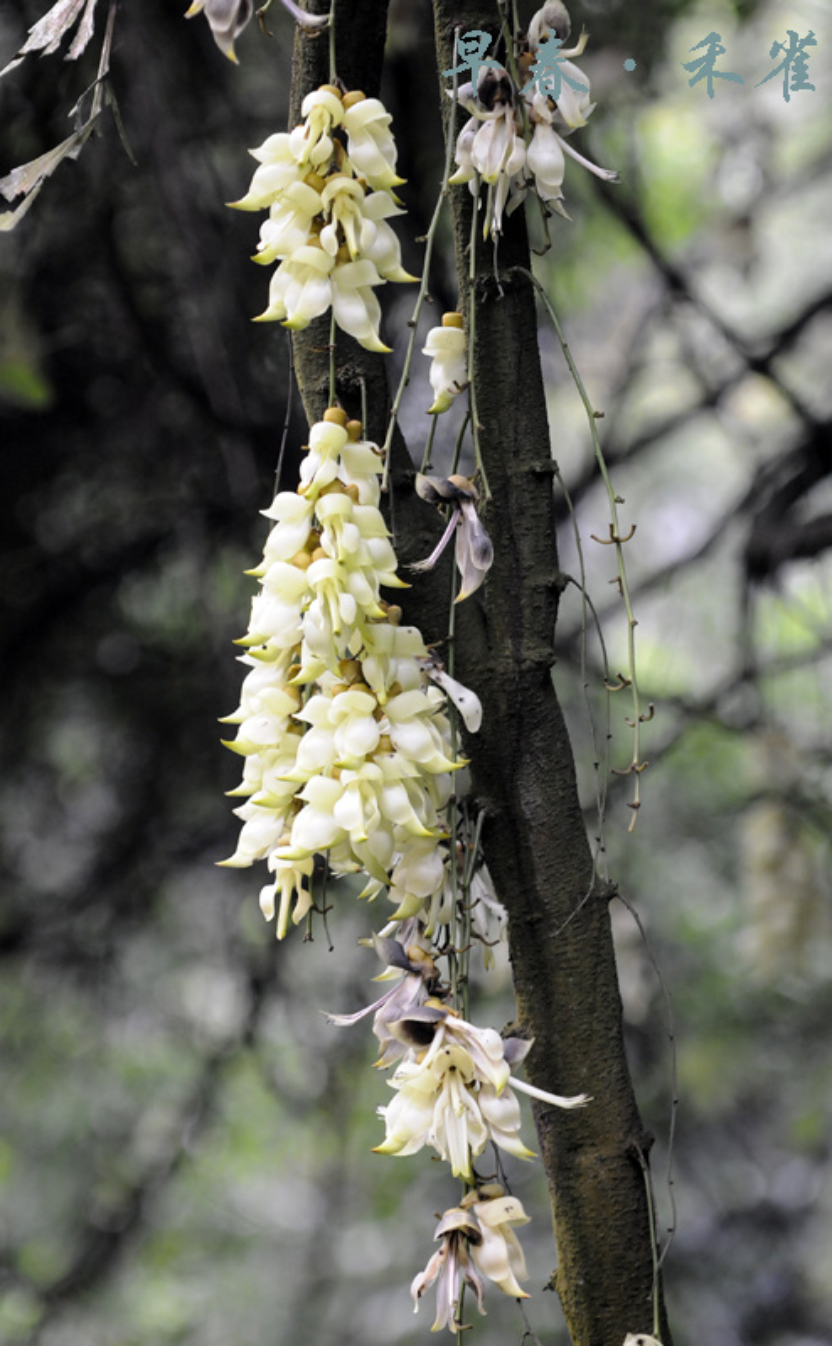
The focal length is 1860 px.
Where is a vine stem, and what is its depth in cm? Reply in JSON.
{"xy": [620, 560], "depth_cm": 109.1}
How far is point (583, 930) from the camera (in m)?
1.144
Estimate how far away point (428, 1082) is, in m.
0.946
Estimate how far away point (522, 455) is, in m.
1.166
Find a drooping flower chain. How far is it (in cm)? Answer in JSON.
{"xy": [341, 698], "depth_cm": 95.8}
